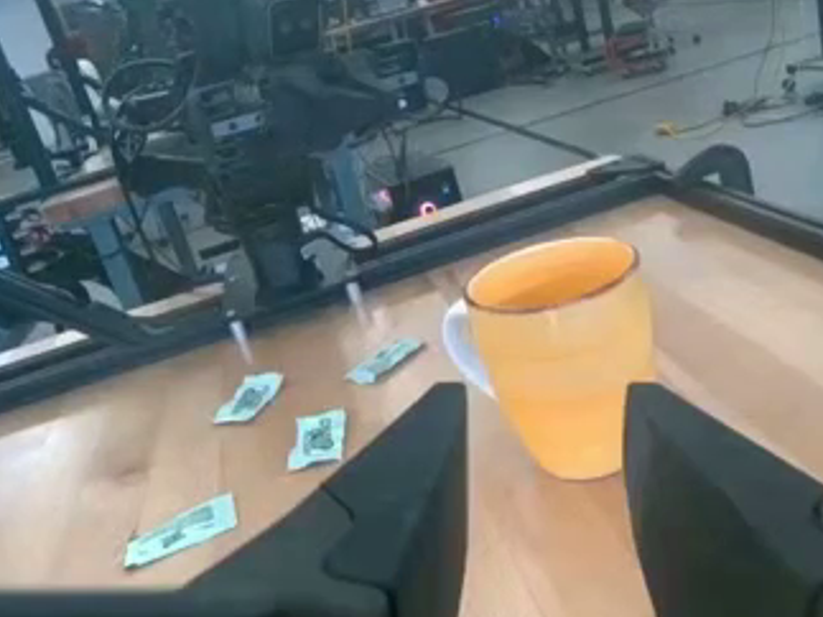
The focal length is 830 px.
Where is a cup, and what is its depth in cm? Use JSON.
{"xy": [554, 355], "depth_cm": 37.6}
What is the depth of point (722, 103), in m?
4.16
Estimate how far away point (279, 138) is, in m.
0.57
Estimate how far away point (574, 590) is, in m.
0.34
